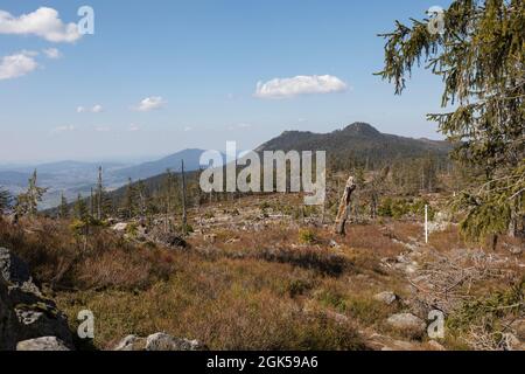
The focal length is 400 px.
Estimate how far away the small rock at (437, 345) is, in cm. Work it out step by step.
Edges: (427, 346), (445, 348)
Physical size ≈ 34.0 cm
Size in pixels = √((445 − 427)² + (348 − 346)²) = 18 px
Depth = focal length × physical size ÷ size in pixels = 400 × 34.0 ÷ 18 = 755.6 cm
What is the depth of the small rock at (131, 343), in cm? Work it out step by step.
Edges: (114, 345), (145, 344)
Physical size ≈ 37.6 cm
Size in pixels = √((145 − 114)² + (345 − 344)²) = 31 px
Depth = focal length × physical size ÷ size in pixels = 400 × 37.6 ÷ 31 = 485.2 cm
